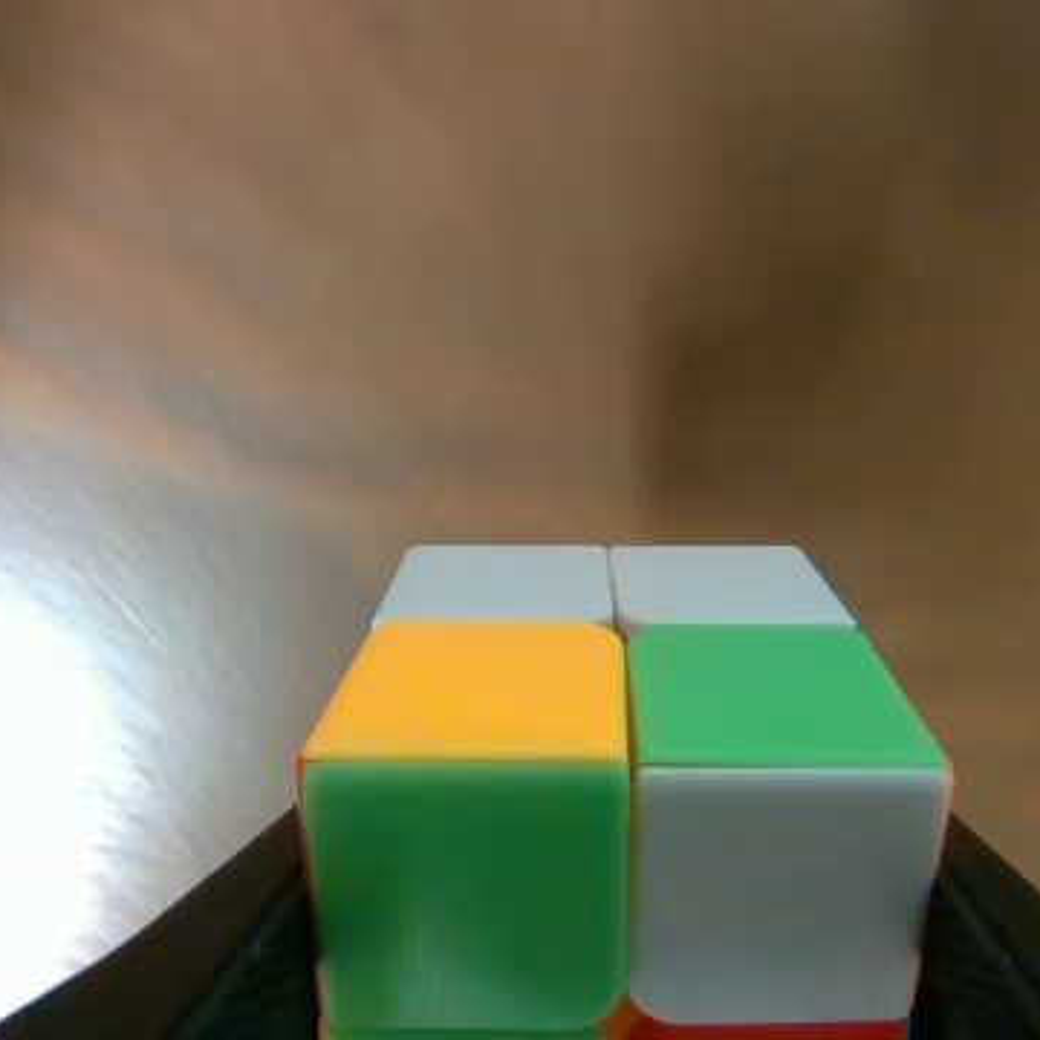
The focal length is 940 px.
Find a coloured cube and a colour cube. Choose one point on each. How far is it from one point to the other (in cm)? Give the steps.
Coloured cube: at (683, 582), depth ≈ 10.3 cm
Colour cube: at (625, 769), depth ≈ 6.8 cm
Difference in the image plane ≈ 1.3 cm
Depth difference = 10.3 − 6.8 = 3.5 cm
Distance = √(difference in the image plane² + depth difference²) = √(1.3² + 3.5²) = 3.7 cm
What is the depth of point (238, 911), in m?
0.07
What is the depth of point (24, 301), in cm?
16.9
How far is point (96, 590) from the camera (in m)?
0.18
